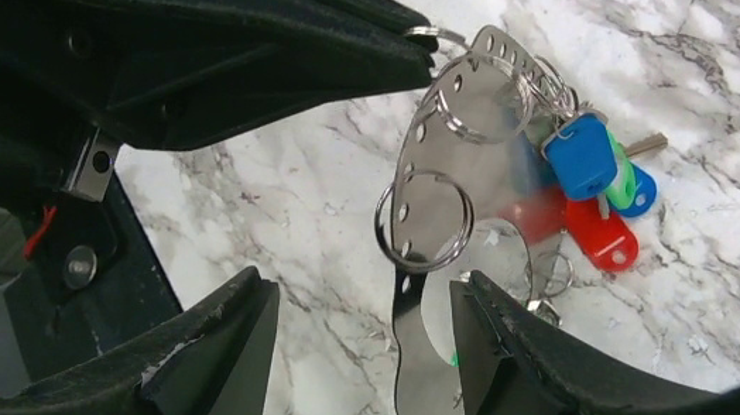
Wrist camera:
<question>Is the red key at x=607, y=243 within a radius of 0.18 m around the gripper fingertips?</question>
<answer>yes</answer>
